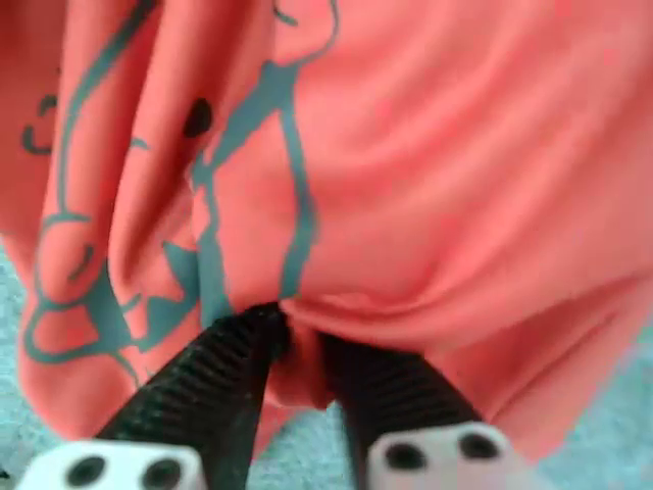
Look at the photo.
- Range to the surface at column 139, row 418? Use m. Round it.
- Around 0.08m.
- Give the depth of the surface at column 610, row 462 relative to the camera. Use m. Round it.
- Around 0.17m.
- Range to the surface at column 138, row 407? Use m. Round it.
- Around 0.09m.
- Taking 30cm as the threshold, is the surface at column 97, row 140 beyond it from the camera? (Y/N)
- N.
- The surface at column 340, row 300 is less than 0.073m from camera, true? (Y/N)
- N.
